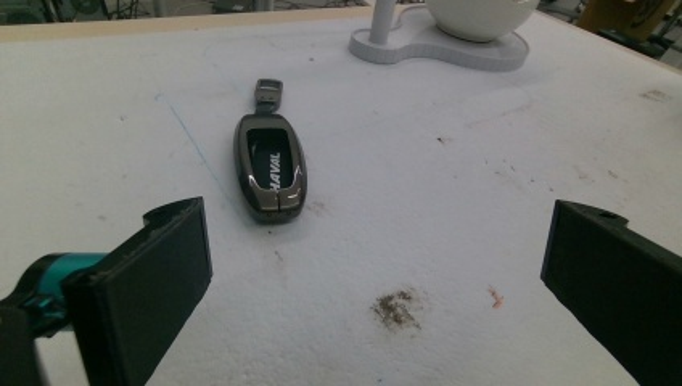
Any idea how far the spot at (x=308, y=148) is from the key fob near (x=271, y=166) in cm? 4.8 cm
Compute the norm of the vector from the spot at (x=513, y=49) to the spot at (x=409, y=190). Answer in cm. 33.8 cm
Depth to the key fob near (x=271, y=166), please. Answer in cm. 19.8 cm
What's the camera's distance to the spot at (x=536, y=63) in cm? 47.2 cm
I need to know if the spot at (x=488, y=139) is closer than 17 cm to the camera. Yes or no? no
